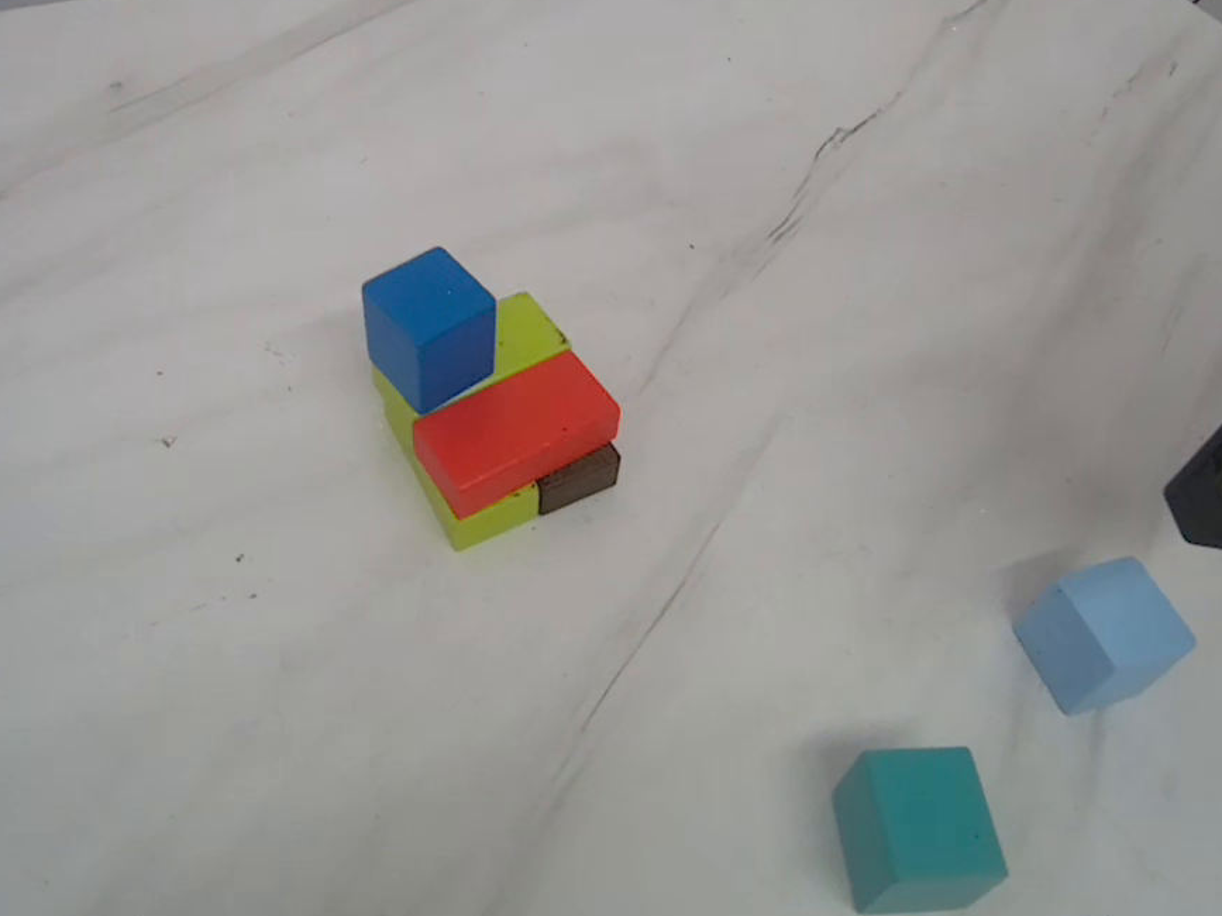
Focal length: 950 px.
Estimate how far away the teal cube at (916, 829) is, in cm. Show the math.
True size ≈ 3.8 cm
Edge pixels: (841, 846), (989, 813)
Size in pixels = √((989 − 841)² + (846 − 813)²) = 152 px
Depth = focal length × true size / size in pixels = 950 × 3.8 / 152 = 23.8 cm
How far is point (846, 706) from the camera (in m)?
0.28
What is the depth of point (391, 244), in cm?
38.6
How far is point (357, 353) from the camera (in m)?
0.35
